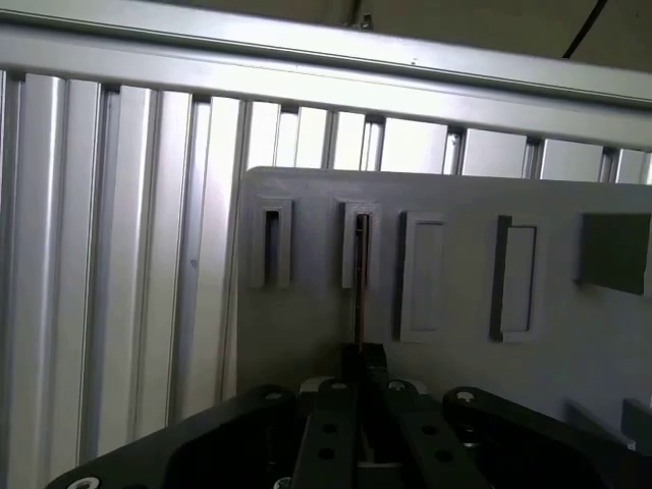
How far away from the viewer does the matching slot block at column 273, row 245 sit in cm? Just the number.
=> 17
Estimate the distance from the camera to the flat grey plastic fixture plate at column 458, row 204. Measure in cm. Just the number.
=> 18
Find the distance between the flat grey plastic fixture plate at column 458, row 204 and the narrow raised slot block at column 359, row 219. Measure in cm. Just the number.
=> 5
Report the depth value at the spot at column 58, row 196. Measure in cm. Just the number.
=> 18
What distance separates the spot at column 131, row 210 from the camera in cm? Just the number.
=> 18
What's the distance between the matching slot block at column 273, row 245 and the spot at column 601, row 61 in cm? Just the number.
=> 18
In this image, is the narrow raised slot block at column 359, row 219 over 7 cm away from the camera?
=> Yes
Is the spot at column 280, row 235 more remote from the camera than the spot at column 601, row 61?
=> No
